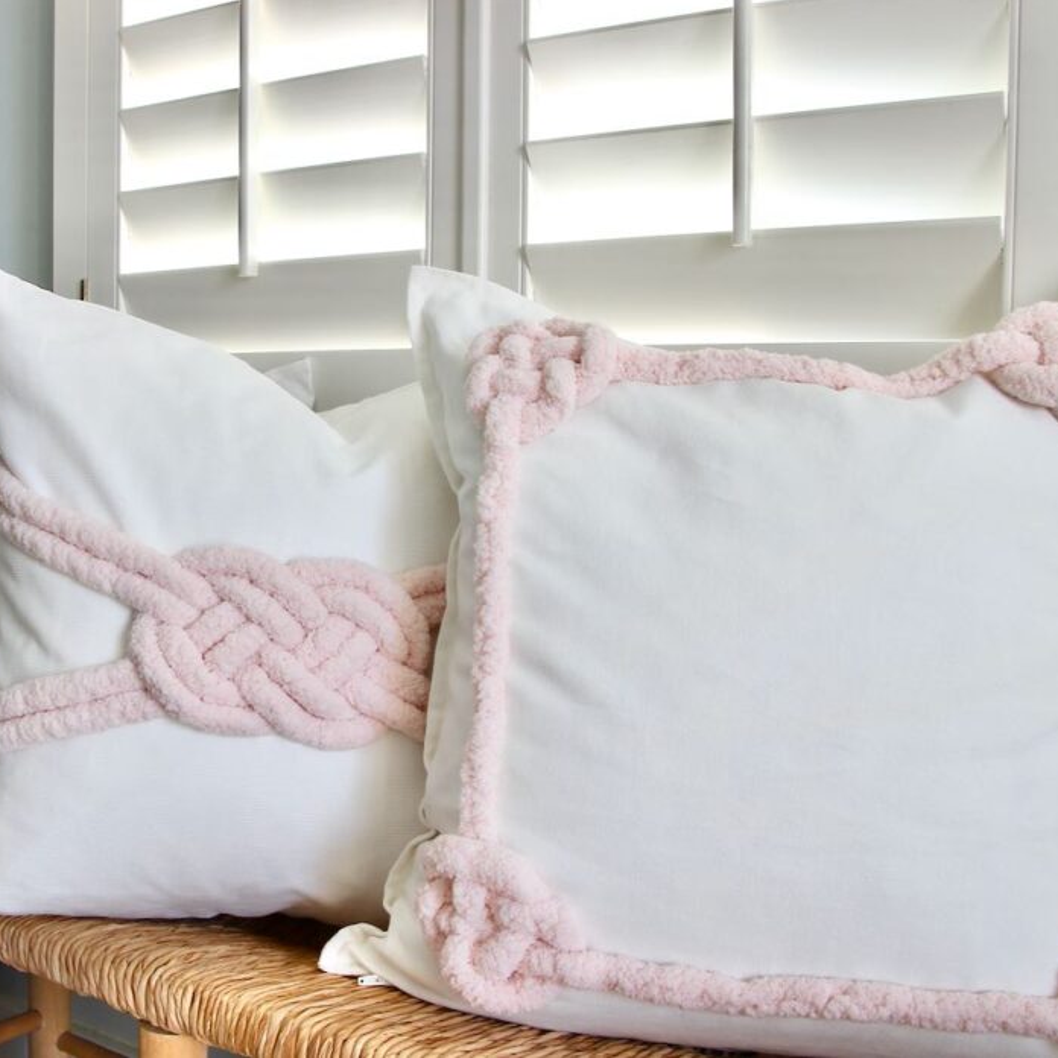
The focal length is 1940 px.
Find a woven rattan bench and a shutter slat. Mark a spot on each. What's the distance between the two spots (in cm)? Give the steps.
Woven rattan bench: at (128, 979), depth ≈ 144.0 cm
Shutter slat: at (782, 283), depth ≈ 161.6 cm
Difference in the image plane ≈ 74.9 cm
Depth difference = 161.6 - 144.0 = 17.6 cm
Distance = √(difference in the image plane² + depth difference²) = √(74.9² + 17.6²) = 76.9 cm
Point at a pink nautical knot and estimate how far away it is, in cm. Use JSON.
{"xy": [219, 640], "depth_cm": 145.4}
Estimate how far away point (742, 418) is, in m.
1.32
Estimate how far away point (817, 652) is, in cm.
127.0
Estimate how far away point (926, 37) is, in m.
1.55
